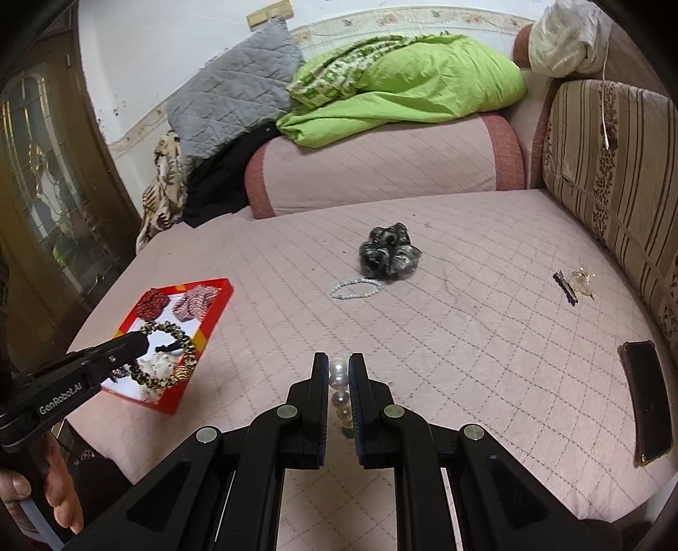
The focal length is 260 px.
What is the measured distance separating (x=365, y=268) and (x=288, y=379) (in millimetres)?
197

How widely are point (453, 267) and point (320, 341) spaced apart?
0.225 meters

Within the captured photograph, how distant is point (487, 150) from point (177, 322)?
2.605ft

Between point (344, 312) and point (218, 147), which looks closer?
point (344, 312)

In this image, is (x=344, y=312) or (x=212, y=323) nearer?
(x=344, y=312)

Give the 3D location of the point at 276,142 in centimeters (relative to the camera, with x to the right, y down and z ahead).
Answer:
(-17.3, -45.1, 67.6)

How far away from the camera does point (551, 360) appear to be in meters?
0.208

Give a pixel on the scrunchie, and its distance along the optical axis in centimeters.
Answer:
[168, 356], 31.9 centimeters

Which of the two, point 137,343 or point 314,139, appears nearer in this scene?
point 137,343

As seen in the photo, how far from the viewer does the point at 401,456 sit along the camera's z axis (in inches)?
2.38

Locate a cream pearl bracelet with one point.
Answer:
[339, 394]

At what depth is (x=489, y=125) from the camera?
485mm

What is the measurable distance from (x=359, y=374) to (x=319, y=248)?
41.6cm

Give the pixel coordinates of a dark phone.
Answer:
[646,399]

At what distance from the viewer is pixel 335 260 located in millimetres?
456

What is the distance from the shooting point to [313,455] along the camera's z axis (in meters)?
0.065

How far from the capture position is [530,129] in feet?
1.407

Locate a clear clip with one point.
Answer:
(582,283)

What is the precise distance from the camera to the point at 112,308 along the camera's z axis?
570 mm

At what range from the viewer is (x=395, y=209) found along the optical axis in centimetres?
54.8

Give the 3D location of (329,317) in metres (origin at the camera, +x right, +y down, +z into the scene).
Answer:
(-0.007, 0.034, 0.359)
